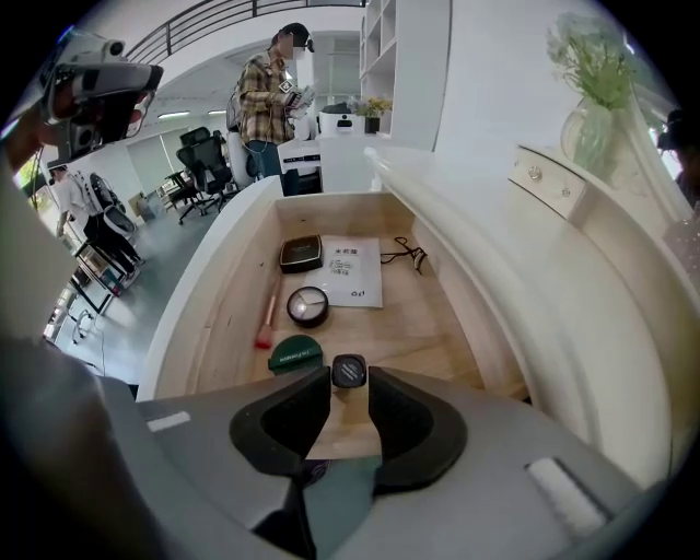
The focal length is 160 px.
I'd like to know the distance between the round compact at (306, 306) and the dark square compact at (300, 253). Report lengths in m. Approx. 0.096 metres
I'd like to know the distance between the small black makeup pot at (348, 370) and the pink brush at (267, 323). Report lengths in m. Approx. 0.130 metres
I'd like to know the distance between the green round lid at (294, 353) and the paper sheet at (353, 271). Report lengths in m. Approx. 0.138 metres
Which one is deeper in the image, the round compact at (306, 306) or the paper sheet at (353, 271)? The paper sheet
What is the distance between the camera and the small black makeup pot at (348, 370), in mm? Approx. 99 millimetres
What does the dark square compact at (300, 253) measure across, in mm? Approx. 65 millimetres
